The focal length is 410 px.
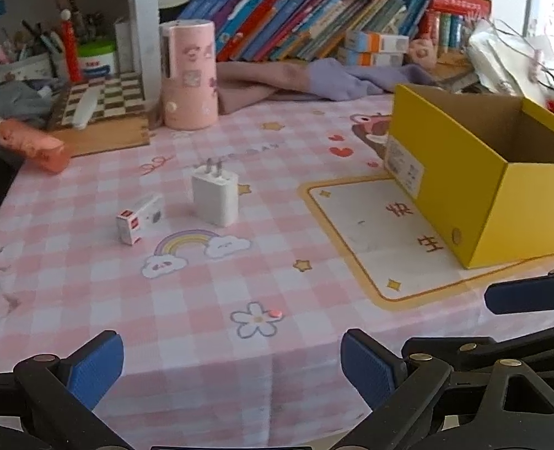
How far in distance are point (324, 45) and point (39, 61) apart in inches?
24.64

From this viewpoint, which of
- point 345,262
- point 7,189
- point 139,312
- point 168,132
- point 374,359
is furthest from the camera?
point 168,132

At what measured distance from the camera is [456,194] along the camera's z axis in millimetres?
382

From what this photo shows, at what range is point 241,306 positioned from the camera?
32.3 cm

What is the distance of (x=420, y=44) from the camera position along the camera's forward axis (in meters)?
0.838

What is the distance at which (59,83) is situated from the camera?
2.425ft

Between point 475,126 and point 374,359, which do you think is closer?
point 374,359

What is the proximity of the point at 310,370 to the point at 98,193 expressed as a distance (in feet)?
1.034

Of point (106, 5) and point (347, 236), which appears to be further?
point (106, 5)

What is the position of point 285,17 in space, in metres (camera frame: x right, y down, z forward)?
(0.027, -0.436, 0.789)

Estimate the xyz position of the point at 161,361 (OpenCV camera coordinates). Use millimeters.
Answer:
(-80, 97, 272)

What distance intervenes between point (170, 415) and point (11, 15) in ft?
3.214

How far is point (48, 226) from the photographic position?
39.1cm

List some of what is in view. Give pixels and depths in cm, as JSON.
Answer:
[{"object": "tablecloth", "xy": [100, 275], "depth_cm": 33.9}]

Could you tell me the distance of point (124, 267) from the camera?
1.148ft

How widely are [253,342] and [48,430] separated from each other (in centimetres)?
23.5

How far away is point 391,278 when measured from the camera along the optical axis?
14.11 inches

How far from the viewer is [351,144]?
0.592m
